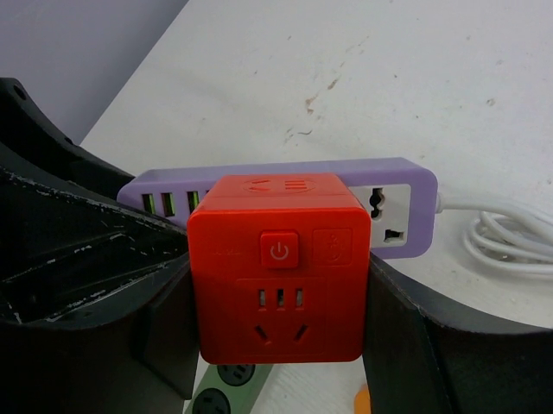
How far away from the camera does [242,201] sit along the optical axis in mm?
114

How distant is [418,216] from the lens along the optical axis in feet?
0.53

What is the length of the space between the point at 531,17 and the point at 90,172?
0.42m

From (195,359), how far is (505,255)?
268 mm

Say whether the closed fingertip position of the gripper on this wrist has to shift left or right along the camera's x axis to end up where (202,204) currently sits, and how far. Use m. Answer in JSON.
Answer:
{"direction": "left", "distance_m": 0.025}

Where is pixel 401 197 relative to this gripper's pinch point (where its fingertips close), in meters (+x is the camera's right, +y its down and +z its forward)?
(0.056, -0.025, 0.009)

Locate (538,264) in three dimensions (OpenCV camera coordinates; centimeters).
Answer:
(20.5, 4.2, 26.9)

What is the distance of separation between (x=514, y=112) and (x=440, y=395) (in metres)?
0.33

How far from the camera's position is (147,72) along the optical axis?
510mm

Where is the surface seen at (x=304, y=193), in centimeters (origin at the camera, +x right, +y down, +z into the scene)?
(0.8, -0.7, 12.2)

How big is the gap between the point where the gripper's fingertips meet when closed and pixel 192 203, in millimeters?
50

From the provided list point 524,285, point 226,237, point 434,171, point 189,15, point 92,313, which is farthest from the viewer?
point 189,15

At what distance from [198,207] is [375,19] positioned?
39.4cm

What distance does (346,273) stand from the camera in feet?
0.36

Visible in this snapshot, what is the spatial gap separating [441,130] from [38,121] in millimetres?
324

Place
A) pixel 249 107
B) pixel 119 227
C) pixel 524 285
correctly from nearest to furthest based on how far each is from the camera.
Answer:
1. pixel 119 227
2. pixel 524 285
3. pixel 249 107

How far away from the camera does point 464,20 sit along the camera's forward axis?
14.20 inches

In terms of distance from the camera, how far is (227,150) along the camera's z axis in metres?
0.41

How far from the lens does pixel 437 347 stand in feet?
0.21

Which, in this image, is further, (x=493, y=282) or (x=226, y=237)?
(x=493, y=282)

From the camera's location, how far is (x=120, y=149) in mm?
475

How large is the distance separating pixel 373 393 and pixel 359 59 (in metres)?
0.37

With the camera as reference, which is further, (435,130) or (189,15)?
(189,15)

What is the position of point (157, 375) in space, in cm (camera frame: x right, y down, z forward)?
(-3.2, 4.2, 8.6)

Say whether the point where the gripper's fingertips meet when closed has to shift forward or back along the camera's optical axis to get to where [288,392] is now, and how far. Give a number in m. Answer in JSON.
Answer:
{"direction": "forward", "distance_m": 0.151}

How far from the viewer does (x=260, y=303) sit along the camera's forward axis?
111 mm

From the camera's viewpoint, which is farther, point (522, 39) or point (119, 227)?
point (522, 39)
